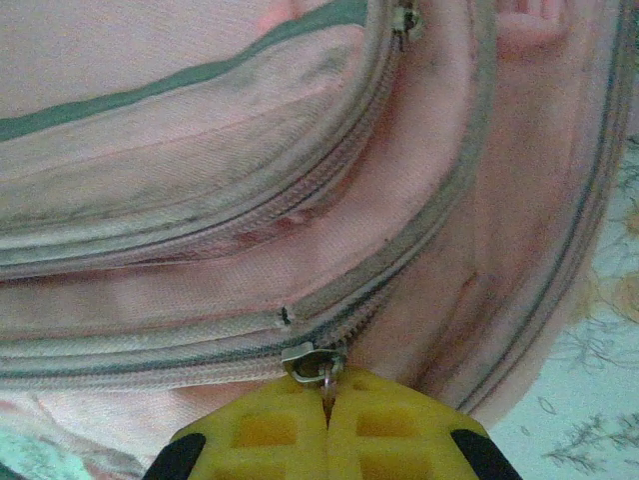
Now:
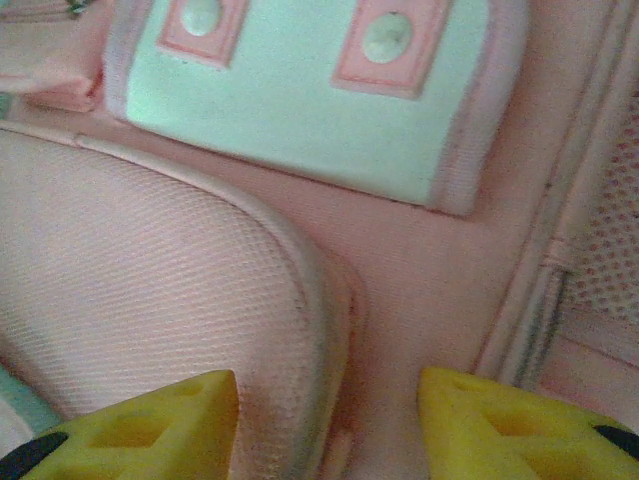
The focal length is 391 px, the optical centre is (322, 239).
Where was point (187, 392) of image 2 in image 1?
on the gripper
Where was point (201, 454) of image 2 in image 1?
on the gripper
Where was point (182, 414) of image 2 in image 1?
on the gripper
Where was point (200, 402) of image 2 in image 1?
on the gripper
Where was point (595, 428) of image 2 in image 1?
on the gripper
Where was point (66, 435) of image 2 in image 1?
on the gripper
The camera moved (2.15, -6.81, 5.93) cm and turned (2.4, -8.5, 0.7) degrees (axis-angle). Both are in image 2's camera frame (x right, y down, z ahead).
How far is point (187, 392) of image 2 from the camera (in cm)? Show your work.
Match in image 1: it moves with the camera, so can't triangulate
Depth ≈ 7.9 cm
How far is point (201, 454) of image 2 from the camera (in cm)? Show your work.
Match in image 1: it moves with the camera, so can't triangulate
Depth ≈ 6.9 cm
